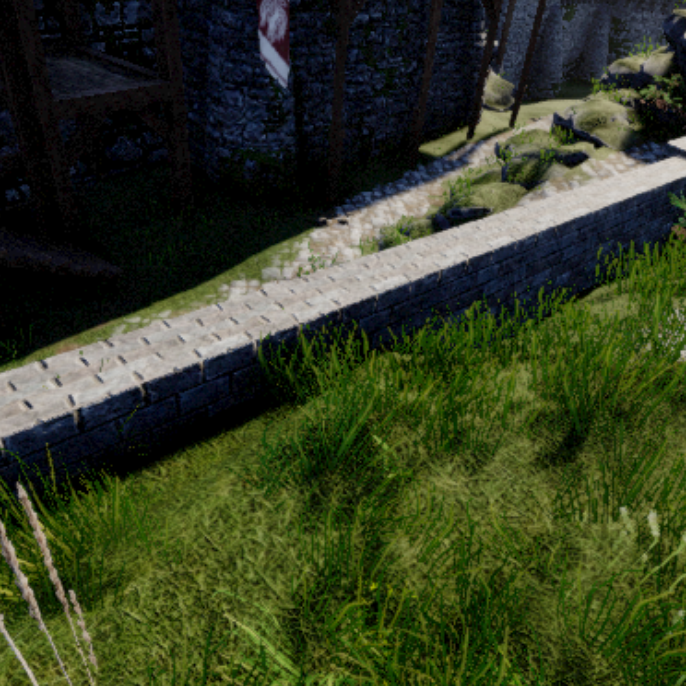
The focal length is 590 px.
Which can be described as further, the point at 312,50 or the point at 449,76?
the point at 449,76

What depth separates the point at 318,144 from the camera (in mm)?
18109

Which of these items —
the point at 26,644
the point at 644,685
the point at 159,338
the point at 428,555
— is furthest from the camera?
the point at 159,338

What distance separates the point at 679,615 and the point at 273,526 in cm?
177

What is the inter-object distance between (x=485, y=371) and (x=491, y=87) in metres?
28.8

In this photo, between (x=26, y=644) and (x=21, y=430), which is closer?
(x=26, y=644)

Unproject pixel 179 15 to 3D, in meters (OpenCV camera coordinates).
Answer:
(-4.07, -8.40, 16.61)

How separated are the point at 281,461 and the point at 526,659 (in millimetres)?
1418

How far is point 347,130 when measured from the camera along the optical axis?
1903cm

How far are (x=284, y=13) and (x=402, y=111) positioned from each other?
27.4 ft

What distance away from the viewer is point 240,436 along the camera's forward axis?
3886 millimetres

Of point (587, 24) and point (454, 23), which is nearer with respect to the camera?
point (454, 23)

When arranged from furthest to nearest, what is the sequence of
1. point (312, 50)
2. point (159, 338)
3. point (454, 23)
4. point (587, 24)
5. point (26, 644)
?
point (587, 24), point (454, 23), point (312, 50), point (159, 338), point (26, 644)

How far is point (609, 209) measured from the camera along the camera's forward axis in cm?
678

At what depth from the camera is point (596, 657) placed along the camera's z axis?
2.30 m

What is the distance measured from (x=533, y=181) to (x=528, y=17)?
26.4m

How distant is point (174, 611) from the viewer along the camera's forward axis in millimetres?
2475

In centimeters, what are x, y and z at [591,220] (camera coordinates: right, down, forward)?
(287, -140, 659)

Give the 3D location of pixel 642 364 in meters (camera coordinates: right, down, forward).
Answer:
(2.22, 0.16, 4.11)

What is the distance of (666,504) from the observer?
2.82 m

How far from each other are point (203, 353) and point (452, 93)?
2178 centimetres

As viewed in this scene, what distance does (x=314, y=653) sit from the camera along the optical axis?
234 cm

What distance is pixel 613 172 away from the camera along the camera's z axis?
1419 cm
